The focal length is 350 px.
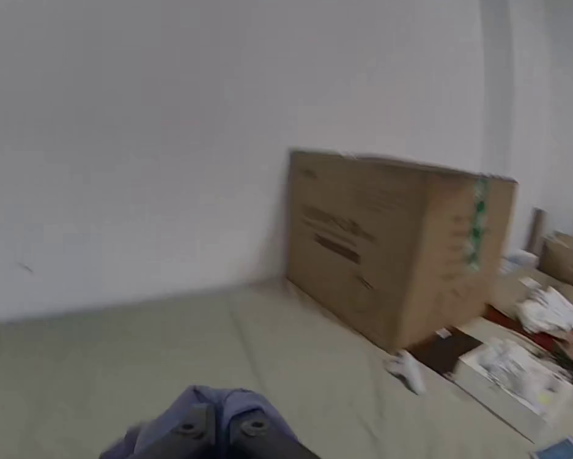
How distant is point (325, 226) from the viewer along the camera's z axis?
1.128 meters

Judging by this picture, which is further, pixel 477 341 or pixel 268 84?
pixel 268 84

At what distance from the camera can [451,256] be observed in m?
0.890

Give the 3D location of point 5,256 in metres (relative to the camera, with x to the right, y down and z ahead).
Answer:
(-0.827, 0.064, 0.800)

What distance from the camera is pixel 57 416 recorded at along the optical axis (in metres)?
0.514

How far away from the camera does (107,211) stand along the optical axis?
3.148ft

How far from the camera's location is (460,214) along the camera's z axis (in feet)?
2.842

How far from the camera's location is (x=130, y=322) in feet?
2.993

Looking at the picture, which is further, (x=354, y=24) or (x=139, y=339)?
(x=354, y=24)

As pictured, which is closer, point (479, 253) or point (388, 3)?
point (479, 253)

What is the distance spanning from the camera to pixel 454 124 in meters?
1.746

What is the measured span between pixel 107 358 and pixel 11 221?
20.05 inches

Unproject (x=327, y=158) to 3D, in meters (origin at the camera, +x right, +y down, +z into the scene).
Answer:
(0.133, -0.224, 1.089)

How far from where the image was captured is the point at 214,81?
3.445 feet

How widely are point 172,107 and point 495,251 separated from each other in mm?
1126

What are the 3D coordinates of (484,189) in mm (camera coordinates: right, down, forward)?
(567, -123, 906)

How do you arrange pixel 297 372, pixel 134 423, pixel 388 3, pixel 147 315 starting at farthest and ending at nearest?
1. pixel 388 3
2. pixel 147 315
3. pixel 297 372
4. pixel 134 423

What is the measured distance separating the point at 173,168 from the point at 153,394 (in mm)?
688

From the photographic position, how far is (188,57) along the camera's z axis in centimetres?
98.4

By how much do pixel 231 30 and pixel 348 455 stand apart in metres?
1.211

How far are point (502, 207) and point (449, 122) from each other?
2.925 feet

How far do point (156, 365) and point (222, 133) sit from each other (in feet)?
2.463

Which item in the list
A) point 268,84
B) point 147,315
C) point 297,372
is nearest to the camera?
point 297,372
